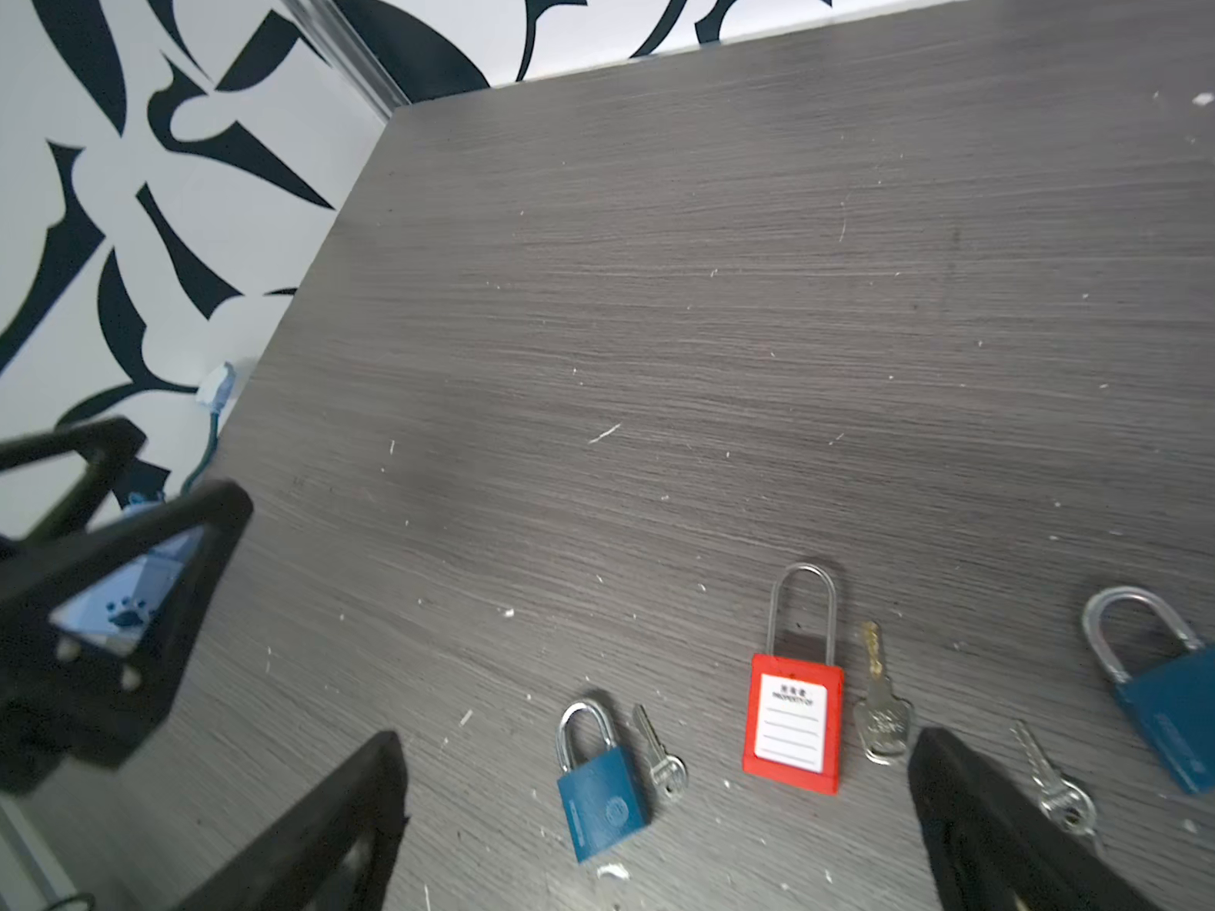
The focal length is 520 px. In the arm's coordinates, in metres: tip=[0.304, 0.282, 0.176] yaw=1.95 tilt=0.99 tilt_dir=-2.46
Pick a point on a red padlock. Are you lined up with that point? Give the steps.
Red padlock: pixel (796, 694)
Going straight down, the gripper lands at: (800, 741)
Offset right in the picture: about 0.000 m
Offset up in the picture: about 0.017 m
Picture right, in the arm's axes = (cos(yaw), sin(yaw)) = (cos(1.95), sin(1.95)) = (-0.370, 0.929)
Picture up, in the arm's axes = (-sin(yaw), cos(yaw)) = (-0.929, -0.370)
Move = offset right * picture right + offset up * picture up = 0.000 * (-0.370, 0.929) + 0.017 * (-0.929, -0.370) = (-0.016, -0.006) m
Target = tip + move = (0.304, 0.282) + (-0.016, -0.006) = (0.288, 0.276) m
Distance to move = sqrt((-0.016)^2 + (-0.006)^2) = 0.017 m
Lined up (within 0.02 m)? 0.017 < 0.02, so yes
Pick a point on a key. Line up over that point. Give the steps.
Key: pixel (883, 713)
Going straight down, the gripper lands at: (800, 741)
Offset right in the picture: about 0.033 m
Offset up in the picture: about 0.010 m
Picture right, in the arm's axes = (cos(yaw), sin(yaw)) = (cos(1.95), sin(1.95)) = (-0.370, 0.929)
Picture up, in the arm's axes = (-sin(yaw), cos(yaw)) = (-0.929, -0.370)
Move = offset right * picture right + offset up * picture up = 0.033 * (-0.370, 0.929) + 0.010 * (-0.929, -0.370) = (-0.022, 0.027) m
Target = tip + move = (0.304, 0.282) + (-0.022, 0.027) = (0.282, 0.309) m
Distance to move = sqrt((-0.022)^2 + 0.027^2) = 0.035 m
Lined up to begin with (within 0.02 m)? 0.035 >= 0.02, so no
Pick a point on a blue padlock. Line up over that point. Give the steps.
Blue padlock: pixel (1206, 719)
Going straight down, the gripper lands at: (800, 741)
Offset right in the picture: about 0.136 m
Offset up in the picture: about 0.006 m
Picture right, in the arm's axes = (cos(yaw), sin(yaw)) = (cos(1.95), sin(1.95)) = (-0.370, 0.929)
Picture up, in the arm's axes = (-sin(yaw), cos(yaw)) = (-0.929, -0.370)
Move = offset right * picture right + offset up * picture up = 0.136 * (-0.370, 0.929) + 0.006 * (-0.929, -0.370) = (-0.056, 0.124) m
Target = tip + move = (0.304, 0.282) + (-0.056, 0.124) = (0.248, 0.406) m
Distance to move = sqrt((-0.056)^2 + 0.124^2) = 0.136 m
Lined up to begin with (within 0.02 m)? 0.136 >= 0.02, so no
